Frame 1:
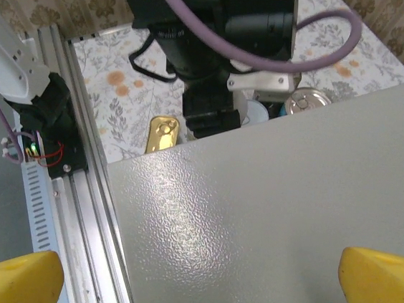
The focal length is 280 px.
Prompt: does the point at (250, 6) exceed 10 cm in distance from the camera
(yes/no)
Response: Yes.

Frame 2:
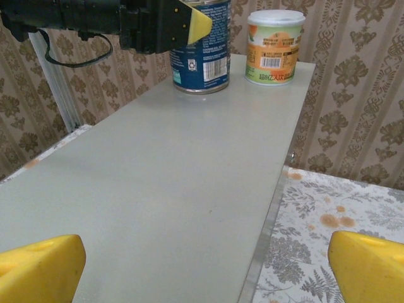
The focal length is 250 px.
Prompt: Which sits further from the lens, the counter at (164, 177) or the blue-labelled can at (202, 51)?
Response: The blue-labelled can.

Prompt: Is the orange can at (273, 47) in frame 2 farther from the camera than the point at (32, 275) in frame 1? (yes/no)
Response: Yes.

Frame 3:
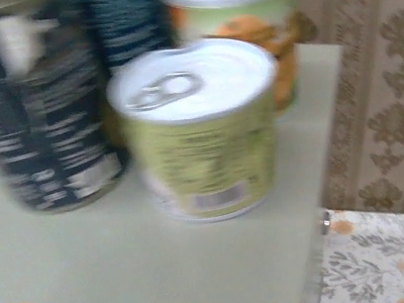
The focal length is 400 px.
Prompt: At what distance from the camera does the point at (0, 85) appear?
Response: 17.1 cm.

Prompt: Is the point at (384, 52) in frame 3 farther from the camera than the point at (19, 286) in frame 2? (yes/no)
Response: Yes.

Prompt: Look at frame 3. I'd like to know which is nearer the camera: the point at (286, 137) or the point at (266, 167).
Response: The point at (266, 167).

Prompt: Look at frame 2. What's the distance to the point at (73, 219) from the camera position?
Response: 17.4 cm.

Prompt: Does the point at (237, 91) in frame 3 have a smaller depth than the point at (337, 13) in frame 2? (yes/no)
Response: Yes.

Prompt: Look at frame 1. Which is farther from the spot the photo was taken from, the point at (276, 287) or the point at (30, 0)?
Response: The point at (30, 0).

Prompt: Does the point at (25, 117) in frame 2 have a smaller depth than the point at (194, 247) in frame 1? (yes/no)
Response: No.

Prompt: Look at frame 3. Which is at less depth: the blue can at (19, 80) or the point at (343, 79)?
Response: The blue can at (19, 80).

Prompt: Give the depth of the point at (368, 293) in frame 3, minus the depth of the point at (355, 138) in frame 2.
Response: -13.0 cm.

